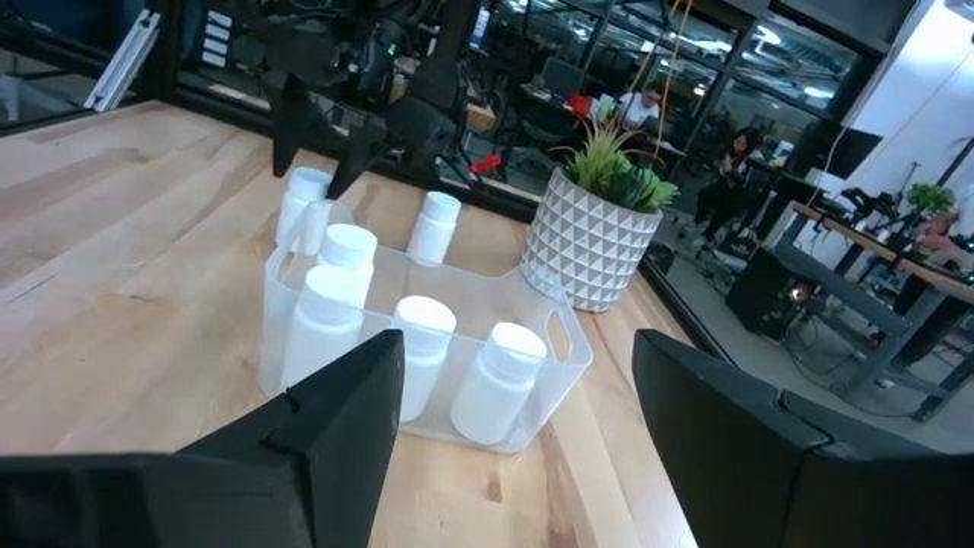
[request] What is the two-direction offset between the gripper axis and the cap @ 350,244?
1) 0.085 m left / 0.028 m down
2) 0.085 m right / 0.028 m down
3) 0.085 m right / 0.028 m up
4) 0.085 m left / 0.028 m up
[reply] 1
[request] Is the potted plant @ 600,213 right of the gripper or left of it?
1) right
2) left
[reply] 1
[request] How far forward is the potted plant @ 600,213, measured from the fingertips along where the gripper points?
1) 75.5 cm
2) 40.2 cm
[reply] 2
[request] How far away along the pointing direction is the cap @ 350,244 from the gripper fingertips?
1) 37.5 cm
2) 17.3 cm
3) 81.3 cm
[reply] 2
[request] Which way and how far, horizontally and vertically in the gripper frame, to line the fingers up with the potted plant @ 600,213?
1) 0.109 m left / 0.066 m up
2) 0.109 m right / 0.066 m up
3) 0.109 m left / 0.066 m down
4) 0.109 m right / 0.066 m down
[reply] 4
